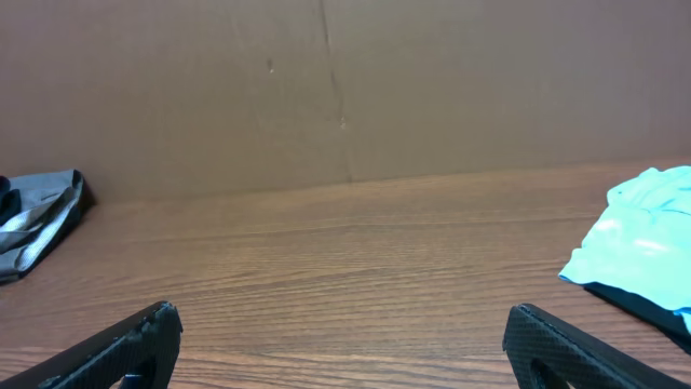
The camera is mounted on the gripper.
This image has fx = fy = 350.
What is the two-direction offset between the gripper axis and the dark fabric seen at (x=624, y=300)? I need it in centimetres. Move the gripper 24.3 cm to the right and 13.8 cm down.
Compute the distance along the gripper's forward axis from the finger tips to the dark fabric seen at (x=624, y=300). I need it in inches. It's 6.5 in.
